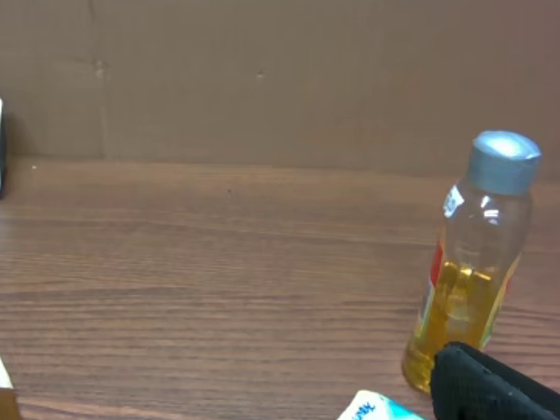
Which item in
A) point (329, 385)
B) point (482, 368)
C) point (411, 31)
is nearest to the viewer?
point (482, 368)

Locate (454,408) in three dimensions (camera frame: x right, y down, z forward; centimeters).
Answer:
(3.0, 3.5, 9.7)

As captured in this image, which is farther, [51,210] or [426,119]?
[426,119]

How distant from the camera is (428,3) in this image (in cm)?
55.6

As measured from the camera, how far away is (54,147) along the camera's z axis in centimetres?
60.6

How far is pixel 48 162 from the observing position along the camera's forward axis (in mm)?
589

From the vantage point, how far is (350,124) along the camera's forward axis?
0.61 metres

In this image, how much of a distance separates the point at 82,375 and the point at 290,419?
133 mm

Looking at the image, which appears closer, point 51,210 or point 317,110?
point 51,210

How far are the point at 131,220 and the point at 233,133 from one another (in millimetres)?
186

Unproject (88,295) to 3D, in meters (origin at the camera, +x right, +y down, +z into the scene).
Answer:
(-0.150, 0.068, 0.380)

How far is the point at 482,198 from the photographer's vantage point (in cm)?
28.8

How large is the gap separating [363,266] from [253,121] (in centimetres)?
24.0

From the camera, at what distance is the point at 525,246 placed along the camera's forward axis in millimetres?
513

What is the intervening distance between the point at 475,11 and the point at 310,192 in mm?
260

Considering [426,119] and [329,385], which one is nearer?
[329,385]

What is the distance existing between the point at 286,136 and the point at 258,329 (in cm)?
30.5

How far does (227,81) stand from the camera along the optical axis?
579 millimetres

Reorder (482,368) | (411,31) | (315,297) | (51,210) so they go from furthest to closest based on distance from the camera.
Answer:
(411,31) > (51,210) > (315,297) > (482,368)

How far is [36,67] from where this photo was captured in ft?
1.82

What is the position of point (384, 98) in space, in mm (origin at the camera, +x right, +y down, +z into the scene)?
(119, -130, 603)

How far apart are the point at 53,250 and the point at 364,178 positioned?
1.192 feet

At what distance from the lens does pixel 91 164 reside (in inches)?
23.38
